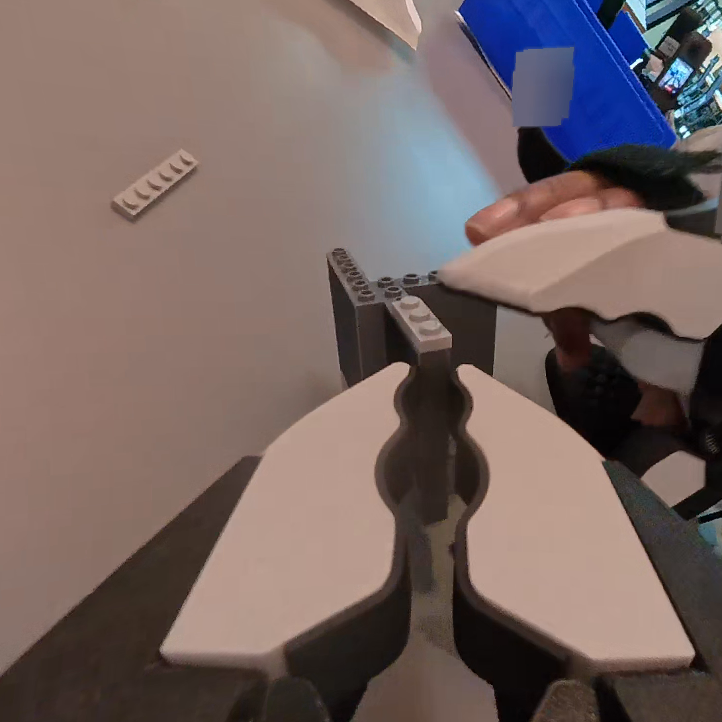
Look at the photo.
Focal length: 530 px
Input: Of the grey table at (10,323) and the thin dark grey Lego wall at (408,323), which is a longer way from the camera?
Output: grey table
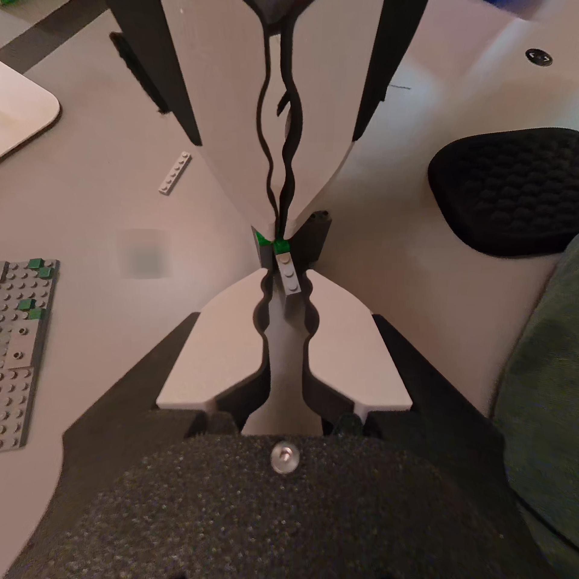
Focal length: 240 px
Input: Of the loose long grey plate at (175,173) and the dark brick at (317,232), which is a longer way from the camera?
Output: loose long grey plate
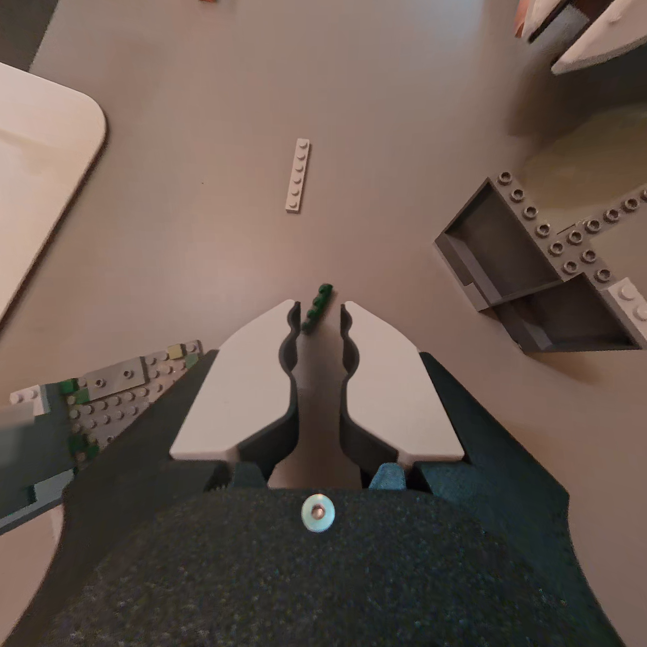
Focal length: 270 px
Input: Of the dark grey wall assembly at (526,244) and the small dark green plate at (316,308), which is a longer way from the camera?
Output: small dark green plate
